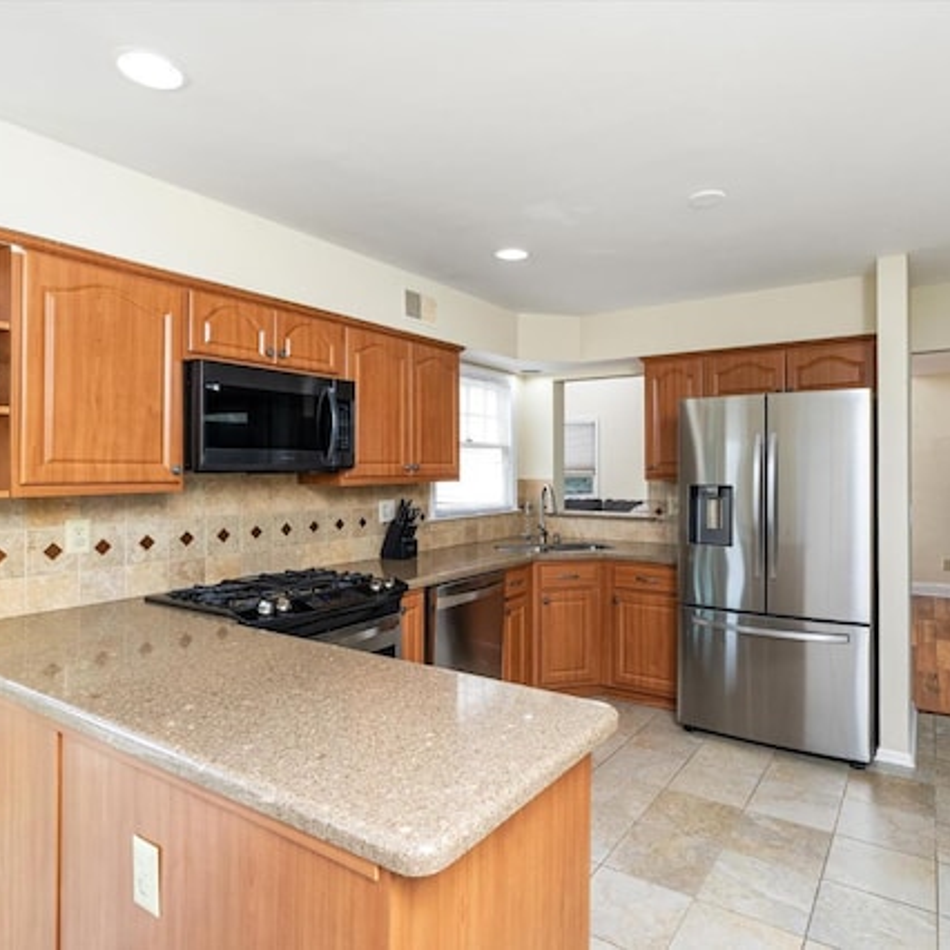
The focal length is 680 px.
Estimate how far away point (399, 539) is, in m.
3.646
